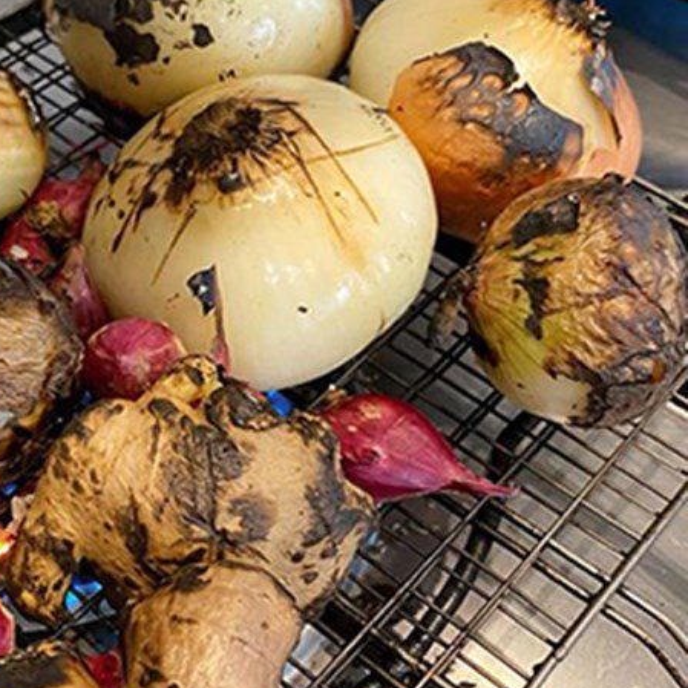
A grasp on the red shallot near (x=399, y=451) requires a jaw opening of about 2.3 centimetres.
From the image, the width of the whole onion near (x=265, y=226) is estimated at 8.3 centimetres.
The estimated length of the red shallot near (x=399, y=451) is 5.0 centimetres.
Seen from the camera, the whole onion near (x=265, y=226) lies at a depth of 47.0 centimetres.
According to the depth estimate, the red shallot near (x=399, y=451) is 47.4 centimetres from the camera.
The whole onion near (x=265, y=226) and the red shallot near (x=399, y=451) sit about 6.2 centimetres from each other.
